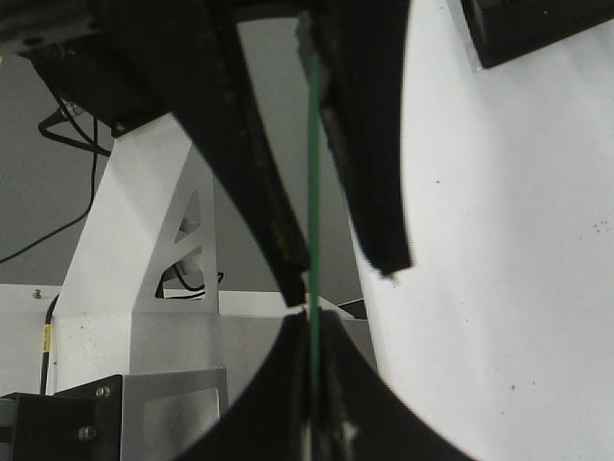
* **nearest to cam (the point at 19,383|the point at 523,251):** point at 523,251
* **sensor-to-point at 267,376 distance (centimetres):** 8
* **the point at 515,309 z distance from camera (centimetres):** 22
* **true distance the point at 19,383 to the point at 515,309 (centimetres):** 40
